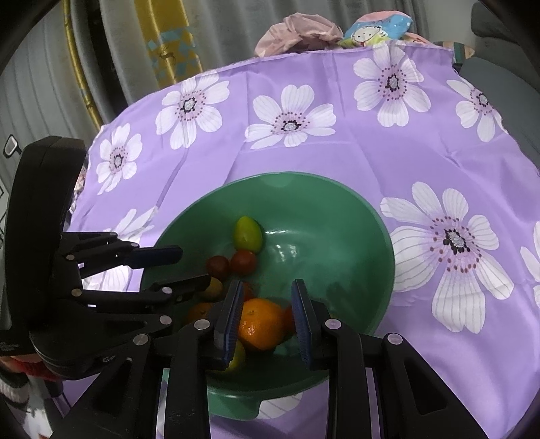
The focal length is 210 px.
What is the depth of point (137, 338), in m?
0.06
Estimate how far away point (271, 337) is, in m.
0.14
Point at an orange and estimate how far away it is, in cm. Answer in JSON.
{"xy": [261, 331], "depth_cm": 14.4}
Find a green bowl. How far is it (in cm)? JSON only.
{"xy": [325, 236], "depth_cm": 21.6}
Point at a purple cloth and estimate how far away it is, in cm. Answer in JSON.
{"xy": [387, 121], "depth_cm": 42.9}
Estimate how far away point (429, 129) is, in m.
0.36
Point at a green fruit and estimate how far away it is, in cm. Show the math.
Location: (248, 235)
Edge pixels: (246, 249), (252, 219)
Apparent size = sqrt((252 - 246)^2 + (249 - 219)^2) = 31 px
Actual size ≈ 3.6 cm
Depth = focal length * actual size / apparent size = 210 * 3.6 / 31 = 24.4 cm
